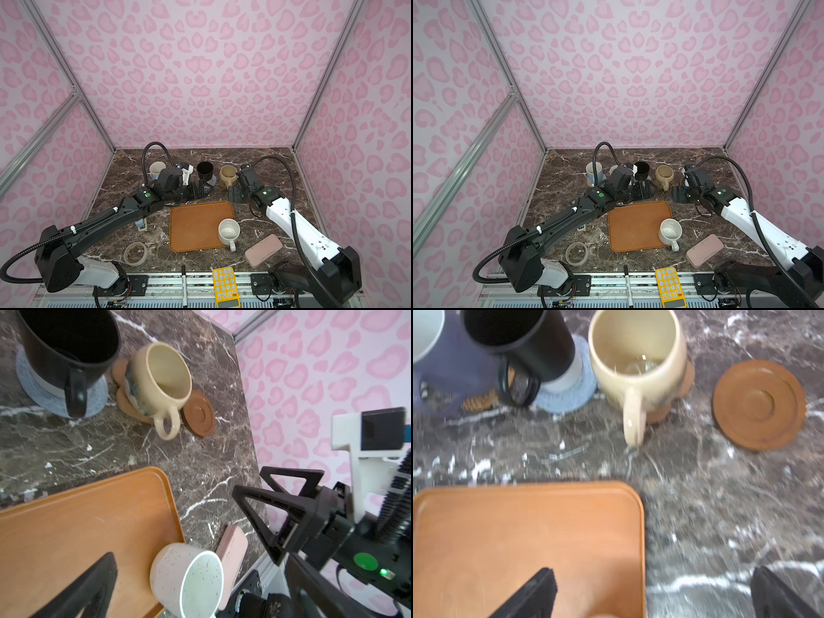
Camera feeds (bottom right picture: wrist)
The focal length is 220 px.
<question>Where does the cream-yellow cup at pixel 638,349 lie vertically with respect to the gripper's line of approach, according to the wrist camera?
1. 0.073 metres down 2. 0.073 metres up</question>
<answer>2.</answer>
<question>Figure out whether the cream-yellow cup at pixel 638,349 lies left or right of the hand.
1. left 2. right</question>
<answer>1.</answer>
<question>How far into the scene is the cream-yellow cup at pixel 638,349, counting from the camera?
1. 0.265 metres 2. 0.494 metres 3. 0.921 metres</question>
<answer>1.</answer>
